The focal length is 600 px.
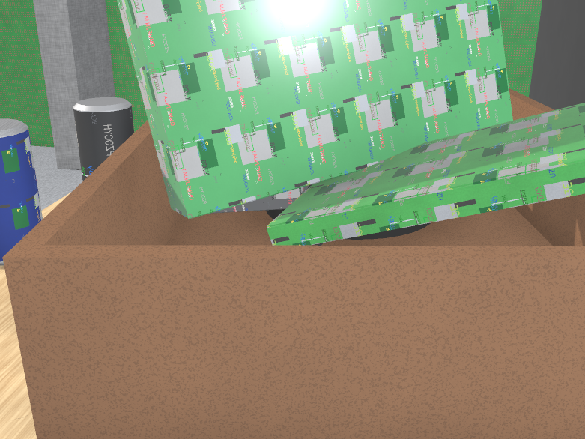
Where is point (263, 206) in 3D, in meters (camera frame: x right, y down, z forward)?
(-0.026, -0.012, 0.541)

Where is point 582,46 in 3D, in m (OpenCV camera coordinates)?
(0.484, -0.290, 1.005)

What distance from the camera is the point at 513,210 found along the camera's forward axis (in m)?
0.671

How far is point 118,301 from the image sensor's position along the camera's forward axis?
0.943 ft

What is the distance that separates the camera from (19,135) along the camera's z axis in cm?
52.1

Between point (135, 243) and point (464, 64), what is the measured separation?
29.3 centimetres

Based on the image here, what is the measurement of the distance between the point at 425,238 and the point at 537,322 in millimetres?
307

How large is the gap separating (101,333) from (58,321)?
0.021m

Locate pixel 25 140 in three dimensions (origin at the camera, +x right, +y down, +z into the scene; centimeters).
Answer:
(-23.5, -7.0, 53.1)

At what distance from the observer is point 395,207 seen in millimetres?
346

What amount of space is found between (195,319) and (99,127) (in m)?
0.321

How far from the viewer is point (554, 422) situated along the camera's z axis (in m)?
0.314

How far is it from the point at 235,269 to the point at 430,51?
0.884 ft

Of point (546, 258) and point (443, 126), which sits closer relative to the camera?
point (546, 258)

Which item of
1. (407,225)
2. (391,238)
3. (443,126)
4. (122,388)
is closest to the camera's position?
(122,388)

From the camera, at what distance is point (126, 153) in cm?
45.0

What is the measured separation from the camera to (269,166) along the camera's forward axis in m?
0.423

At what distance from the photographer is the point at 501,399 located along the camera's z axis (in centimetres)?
30.9

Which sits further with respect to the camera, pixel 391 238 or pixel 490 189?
pixel 391 238

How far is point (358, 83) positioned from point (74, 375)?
275mm

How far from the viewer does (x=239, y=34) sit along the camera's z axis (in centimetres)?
40.2

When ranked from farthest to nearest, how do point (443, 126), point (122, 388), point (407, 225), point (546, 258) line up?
point (443, 126), point (407, 225), point (122, 388), point (546, 258)
